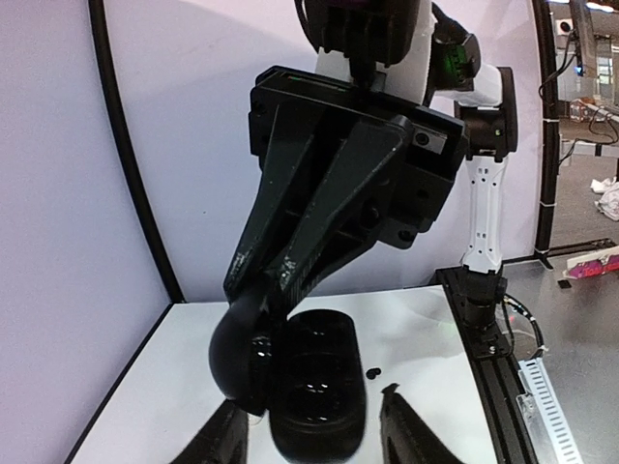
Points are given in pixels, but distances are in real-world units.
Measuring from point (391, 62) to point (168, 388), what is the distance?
26.42 inches

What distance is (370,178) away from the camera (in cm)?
11.8

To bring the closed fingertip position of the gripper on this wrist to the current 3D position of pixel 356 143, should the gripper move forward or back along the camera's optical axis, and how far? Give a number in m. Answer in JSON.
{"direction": "forward", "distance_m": 0.028}

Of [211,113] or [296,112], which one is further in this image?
[211,113]

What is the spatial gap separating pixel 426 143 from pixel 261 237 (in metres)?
0.084

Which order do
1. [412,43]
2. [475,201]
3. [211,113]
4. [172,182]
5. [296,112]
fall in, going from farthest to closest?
[172,182] → [211,113] → [475,201] → [296,112] → [412,43]

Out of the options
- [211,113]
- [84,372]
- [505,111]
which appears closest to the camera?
[505,111]

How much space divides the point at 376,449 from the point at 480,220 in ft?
1.234

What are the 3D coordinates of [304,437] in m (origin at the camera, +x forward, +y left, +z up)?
(0.066, -0.001, -0.047)

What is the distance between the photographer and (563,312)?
0.520 m

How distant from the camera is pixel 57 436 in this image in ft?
1.407

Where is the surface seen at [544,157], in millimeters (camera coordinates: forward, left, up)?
(609, -556, 175)

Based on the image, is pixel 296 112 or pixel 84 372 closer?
pixel 296 112

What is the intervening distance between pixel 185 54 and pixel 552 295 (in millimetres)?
974

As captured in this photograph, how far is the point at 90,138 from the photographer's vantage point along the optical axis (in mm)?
637

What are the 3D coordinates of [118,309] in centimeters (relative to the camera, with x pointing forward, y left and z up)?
(69.1, 43.5, -18.1)

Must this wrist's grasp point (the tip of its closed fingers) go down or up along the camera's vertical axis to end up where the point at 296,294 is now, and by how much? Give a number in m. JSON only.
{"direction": "up", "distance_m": 0.034}

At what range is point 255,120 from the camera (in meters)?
0.155

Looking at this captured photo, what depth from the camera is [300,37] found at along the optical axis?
600 millimetres

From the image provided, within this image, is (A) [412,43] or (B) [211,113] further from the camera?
(B) [211,113]

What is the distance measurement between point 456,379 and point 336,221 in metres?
0.503

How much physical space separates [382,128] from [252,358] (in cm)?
9.6

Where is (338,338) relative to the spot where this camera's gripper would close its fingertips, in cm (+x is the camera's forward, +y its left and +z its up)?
(0.3, -0.8, 2.3)

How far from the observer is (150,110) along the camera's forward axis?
2.316 ft

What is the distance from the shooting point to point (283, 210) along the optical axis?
0.116m

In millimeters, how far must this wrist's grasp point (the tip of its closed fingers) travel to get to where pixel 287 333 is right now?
25

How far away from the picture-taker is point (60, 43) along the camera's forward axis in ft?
1.673
